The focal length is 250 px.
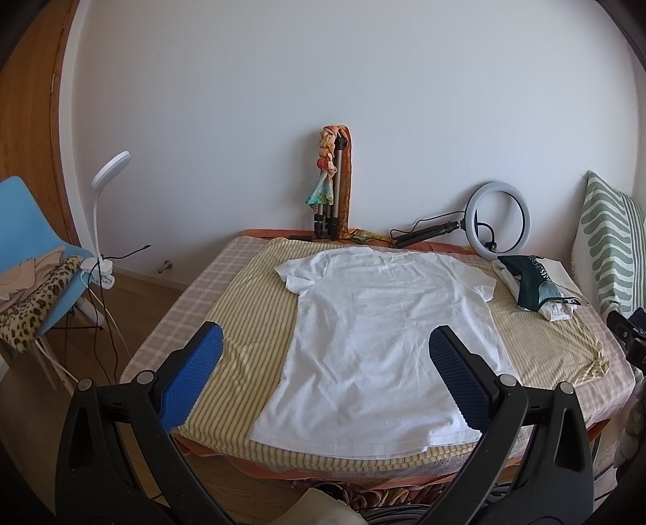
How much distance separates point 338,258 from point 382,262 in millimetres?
113

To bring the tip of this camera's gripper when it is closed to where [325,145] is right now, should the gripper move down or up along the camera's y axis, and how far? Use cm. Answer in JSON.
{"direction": "up", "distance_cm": 31.6}

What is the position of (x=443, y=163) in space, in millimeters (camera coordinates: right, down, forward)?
(347, -268, 628)

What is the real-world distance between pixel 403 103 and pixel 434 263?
44.3 cm

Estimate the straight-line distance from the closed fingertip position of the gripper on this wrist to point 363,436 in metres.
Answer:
0.233

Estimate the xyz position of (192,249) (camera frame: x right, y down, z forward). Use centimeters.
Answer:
(-53.7, -2.5, 92.4)

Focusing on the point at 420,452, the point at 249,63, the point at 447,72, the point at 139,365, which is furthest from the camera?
the point at 249,63

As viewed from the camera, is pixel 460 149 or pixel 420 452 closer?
pixel 420 452

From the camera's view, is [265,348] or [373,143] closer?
[265,348]

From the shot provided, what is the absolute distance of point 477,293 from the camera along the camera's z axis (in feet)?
1.603

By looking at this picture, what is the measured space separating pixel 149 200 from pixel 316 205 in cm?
72.7

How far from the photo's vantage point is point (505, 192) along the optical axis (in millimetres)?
605

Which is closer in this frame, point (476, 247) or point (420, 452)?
point (420, 452)

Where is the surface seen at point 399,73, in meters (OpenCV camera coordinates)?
(0.206, -0.496, 0.523)

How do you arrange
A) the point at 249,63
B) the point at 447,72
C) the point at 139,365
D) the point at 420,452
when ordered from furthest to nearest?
the point at 249,63, the point at 447,72, the point at 139,365, the point at 420,452

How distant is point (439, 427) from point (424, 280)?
0.363m

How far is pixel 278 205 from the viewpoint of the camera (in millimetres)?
779

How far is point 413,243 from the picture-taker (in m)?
0.730

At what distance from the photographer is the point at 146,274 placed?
106.3cm

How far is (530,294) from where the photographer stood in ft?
1.392

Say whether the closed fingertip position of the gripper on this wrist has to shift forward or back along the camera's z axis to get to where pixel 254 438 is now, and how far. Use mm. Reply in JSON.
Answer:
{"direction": "forward", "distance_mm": 111}

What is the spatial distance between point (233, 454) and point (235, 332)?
0.220 metres

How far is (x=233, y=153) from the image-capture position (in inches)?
27.95

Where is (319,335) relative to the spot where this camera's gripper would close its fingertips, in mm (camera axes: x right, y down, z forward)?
(-6, 100, 275)

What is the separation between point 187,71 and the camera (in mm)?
573

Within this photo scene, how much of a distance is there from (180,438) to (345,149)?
0.730m

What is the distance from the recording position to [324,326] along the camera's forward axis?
1.388ft
